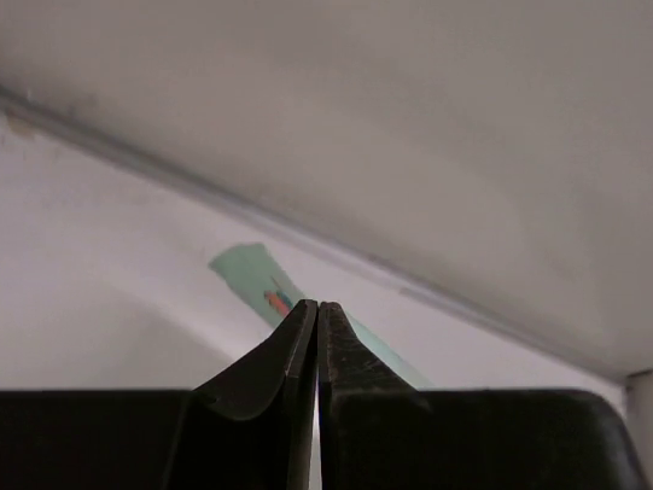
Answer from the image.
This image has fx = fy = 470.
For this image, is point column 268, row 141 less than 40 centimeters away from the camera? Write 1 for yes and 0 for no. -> 0
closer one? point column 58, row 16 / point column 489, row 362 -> Should be point column 58, row 16.
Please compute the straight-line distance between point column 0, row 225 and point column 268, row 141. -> Roughly 28.8 centimeters in a straight line.
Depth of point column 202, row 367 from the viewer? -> Point column 202, row 367 sits about 51.6 centimeters away.
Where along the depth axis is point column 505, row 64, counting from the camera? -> About 40.3 centimeters from the camera.
